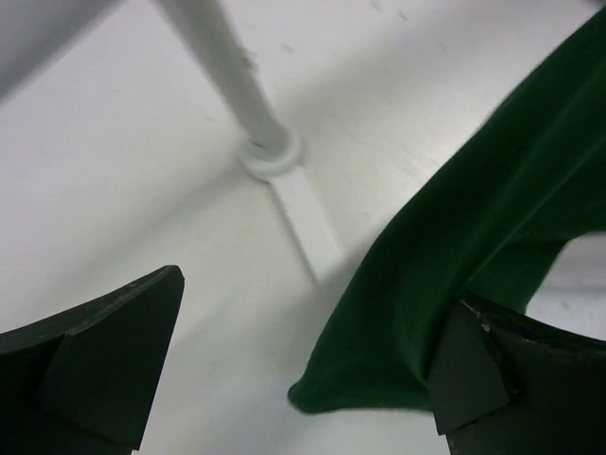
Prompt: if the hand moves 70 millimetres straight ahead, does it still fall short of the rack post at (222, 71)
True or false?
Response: true

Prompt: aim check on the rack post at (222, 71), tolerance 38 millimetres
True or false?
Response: false

